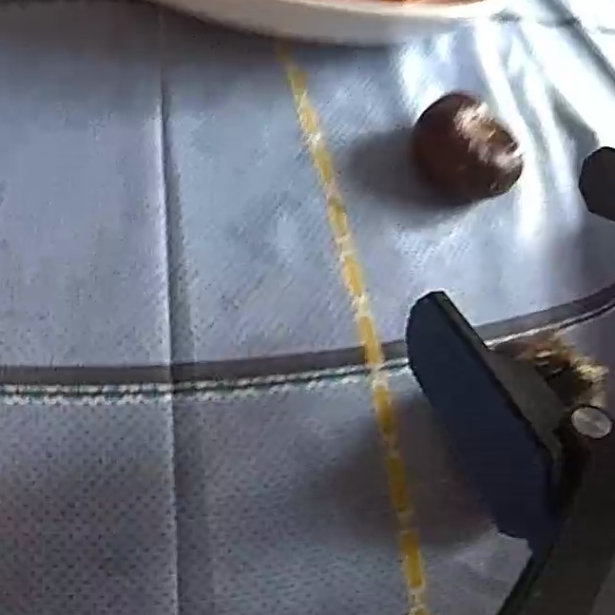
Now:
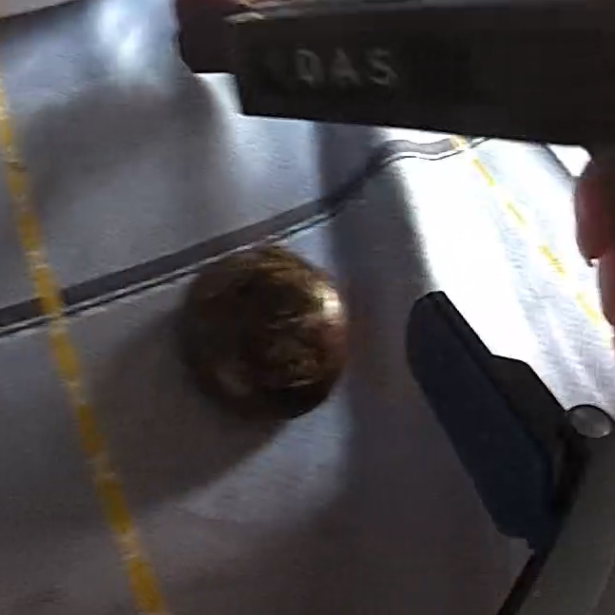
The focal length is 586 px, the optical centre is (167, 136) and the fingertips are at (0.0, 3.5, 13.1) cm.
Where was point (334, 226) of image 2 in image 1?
[597, 327]
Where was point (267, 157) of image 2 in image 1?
[550, 251]
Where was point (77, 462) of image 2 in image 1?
[384, 516]
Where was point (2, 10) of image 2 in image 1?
[317, 35]
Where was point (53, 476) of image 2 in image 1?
[353, 527]
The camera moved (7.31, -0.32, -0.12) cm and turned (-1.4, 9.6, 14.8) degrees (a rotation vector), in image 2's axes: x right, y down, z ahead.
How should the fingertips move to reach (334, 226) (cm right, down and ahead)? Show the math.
Same point in image 1: (597, 327)
Lens distortion: too large to triangulate
Estimated depth ~ 16.8 cm
Right of the camera ~ 5.0 cm
Down from the camera ~ 2.7 cm
Offset = (right, down, depth) - fingertips = (5.0, 2.7, 16.8) - (0.0, 3.5, 13.1) = (5.0, -0.8, 3.7) cm
Would the fingertips close on that exact spot? no
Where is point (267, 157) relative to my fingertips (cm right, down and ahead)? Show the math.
Same point in image 1: (550, 251)
Lens distortion: too large to triangulate
Estimated depth ~ 18.7 cm
Right of the camera = (x - centre x) * depth / focal length = (267 - 167) * 18.7 / 586 = 3.2 cm
Down from the camera = (y - centre y) * depth / focal length = (157 - 136) * 18.7 / 586 = 0.7 cm
Offset = (right, down, depth) - fingertips = (3.2, 0.7, 18.7) - (0.0, 3.5, 13.1) = (3.2, -2.8, 5.6) cm
Would the fingertips close on that exact spot? no
